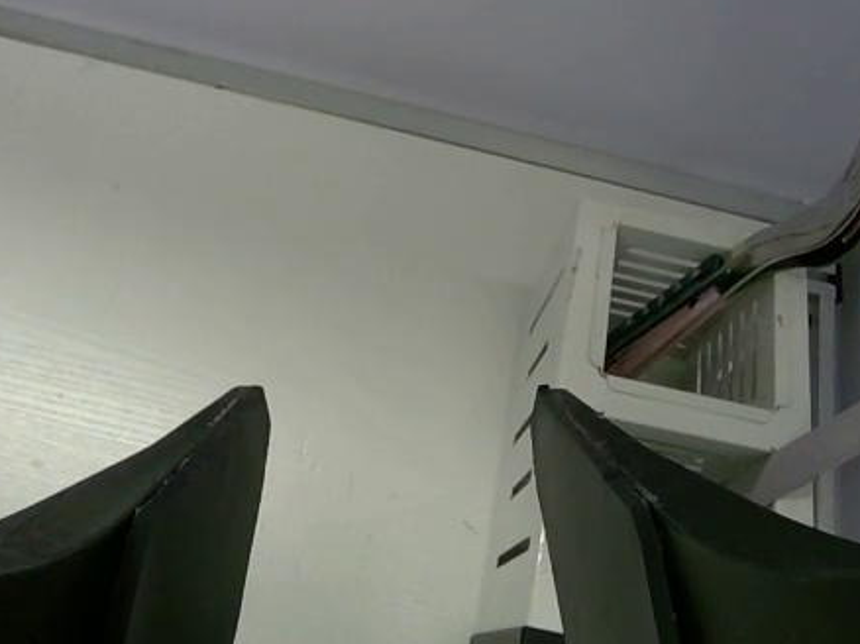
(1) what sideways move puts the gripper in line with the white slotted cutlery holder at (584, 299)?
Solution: right by 8.1 cm
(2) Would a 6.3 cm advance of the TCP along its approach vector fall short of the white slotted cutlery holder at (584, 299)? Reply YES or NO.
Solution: YES
